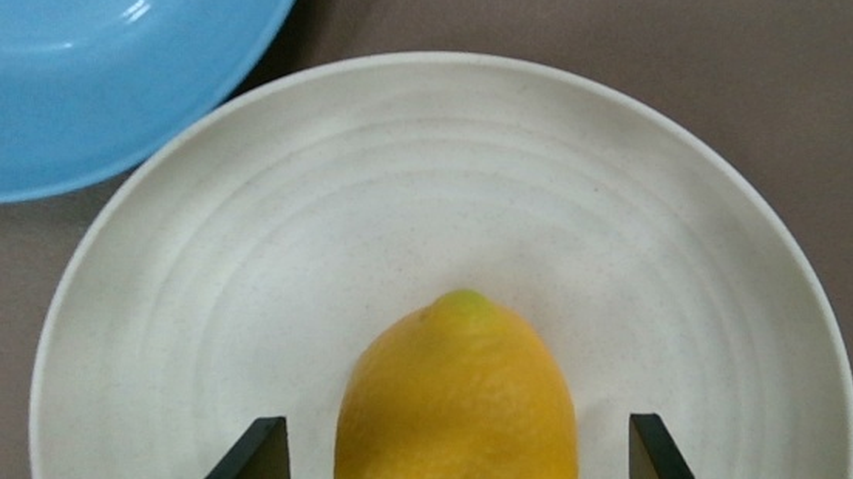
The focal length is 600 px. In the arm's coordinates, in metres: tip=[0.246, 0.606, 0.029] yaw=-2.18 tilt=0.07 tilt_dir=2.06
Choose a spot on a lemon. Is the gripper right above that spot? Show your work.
Lemon: at (459, 447)
Spot straight below the gripper: (459, 427)
Error right in the picture: about 0.003 m
Error up in the picture: about 0.014 m (measured in the arm's xy plane; from this camera angle, the point appears below the landing spot)
Picture right, in the arm's axes = (cos(yaw), sin(yaw)) = (cos(-2.18), sin(-2.18)) = (-0.572, -0.820)
Picture up, in the arm's axes = (-sin(yaw), cos(yaw)) = (0.820, -0.572)
Move = error right * picture right + error up * picture up = 0.003 * (-0.572, -0.820) + 0.014 * (0.820, -0.572) = (0.010, -0.010) m
Target = tip + move = (0.246, 0.606) + (0.010, -0.010) = (0.256, 0.596) m
Distance to move = sqrt(0.010^2 + (-0.010)^2) = 0.014 m
Lined up (within 0.02 m)? 0.014 < 0.02, so yes
